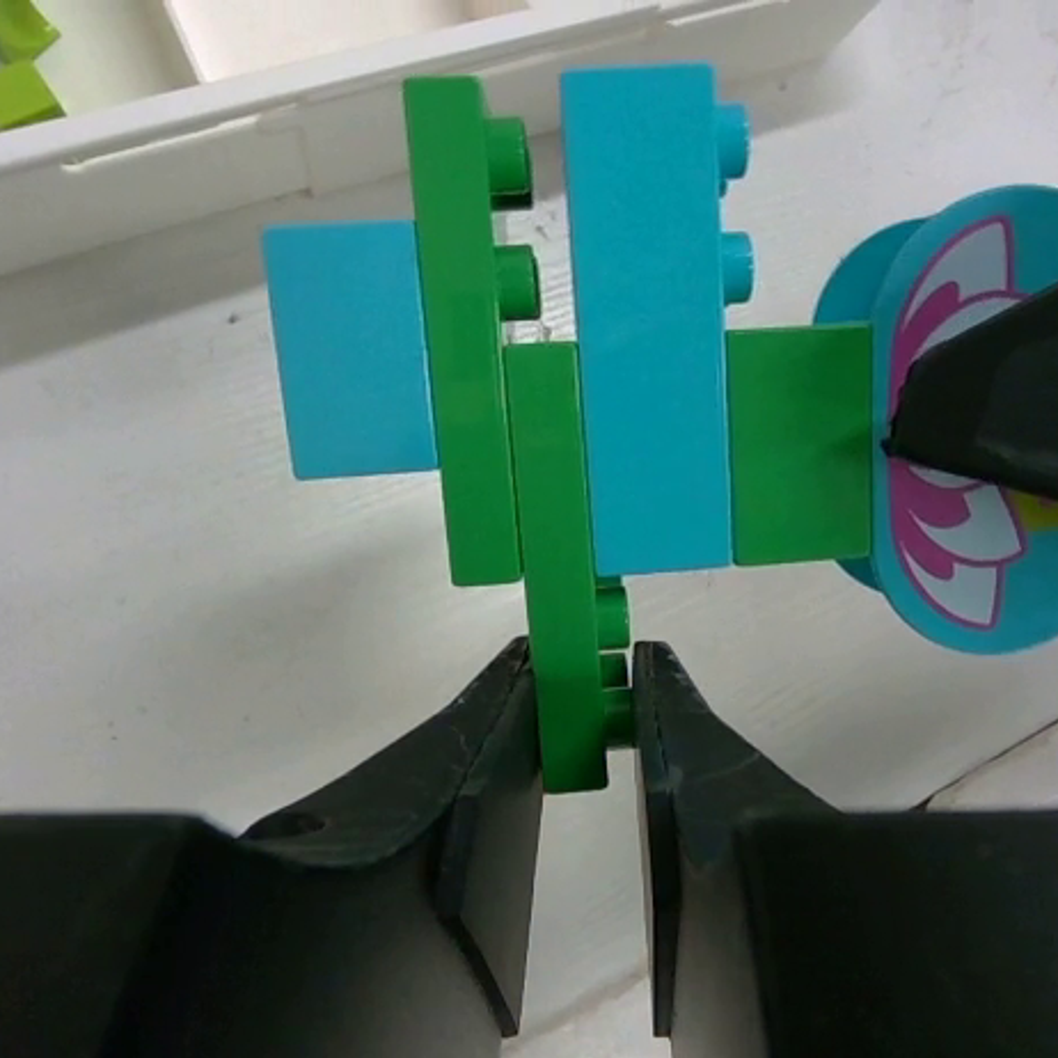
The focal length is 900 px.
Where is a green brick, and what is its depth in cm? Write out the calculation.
Position in the image: (800, 383)
Opposite edges: (800, 328), (800, 559)
Size in pixels = 559 − 328 = 231 px
True size ≈ 3.1 cm
Depth = focal length × true size ÷ size in pixels = 900 × 3.1 ÷ 231 = 12.1 cm
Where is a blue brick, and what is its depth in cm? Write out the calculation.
Position in the image: (342, 280)
Opposite edges: (337, 224), (362, 475)
Size in pixels = √((362 − 337)² + (475 − 224)²) = 252 px
True size ≈ 3.1 cm
Depth = focal length × true size ÷ size in pixels = 900 × 3.1 ÷ 252 = 11.1 cm
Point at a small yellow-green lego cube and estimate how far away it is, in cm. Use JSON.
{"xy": [10, 92], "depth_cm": 21.7}
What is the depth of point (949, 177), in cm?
32.2
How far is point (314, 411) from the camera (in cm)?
11.4
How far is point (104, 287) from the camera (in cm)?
23.7
